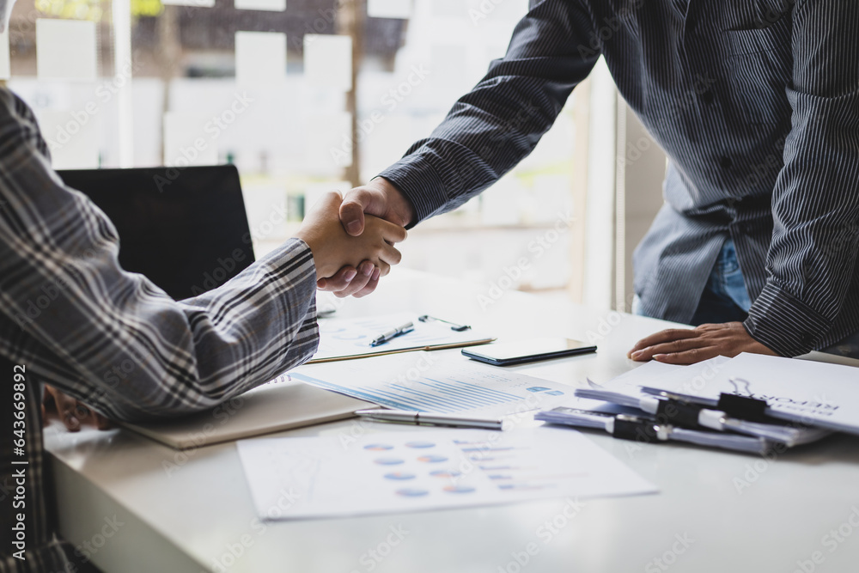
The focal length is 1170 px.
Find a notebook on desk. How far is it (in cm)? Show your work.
Position in the image: (253, 414)
Opposite edges: (124, 426), (367, 402)
Apparent size = √((367 − 124)² + (426 − 402)²) = 244 px
Real size ≈ 20.8 cm
Depth = focal length × real size / apparent size = 1170 × 20.8 / 244 = 99.7 cm
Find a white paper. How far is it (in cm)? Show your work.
Position in the image: (426, 472)
Opposite edges: (247, 476), (649, 483)
Apparent size = √((649 − 247)² + (483 − 476)²) = 402 px
Real size ≈ 30.7 cm
Depth = focal length × real size / apparent size = 1170 × 30.7 / 402 = 89.4 cm
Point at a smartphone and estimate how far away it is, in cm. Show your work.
Position in the image: (526, 351)
Opposite edges: (464, 355), (594, 346)
Apparent size = √((594 − 464)² + (355 − 346)²) = 130 px
Real size ≈ 13.7 cm
Depth = focal length × real size / apparent size = 1170 × 13.7 / 130 = 123.3 cm
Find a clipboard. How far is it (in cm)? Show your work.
Position in the image: (373, 326)
Opposite edges: (319, 340), (493, 337)
Apparent size = √((493 − 319)² + (340 − 337)²) = 174 px
Real size ≈ 19.3 cm
Depth = focal length × real size / apparent size = 1170 × 19.3 / 174 = 129.8 cm
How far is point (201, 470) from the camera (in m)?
0.904
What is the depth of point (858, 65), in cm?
127.1
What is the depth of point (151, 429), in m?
0.965
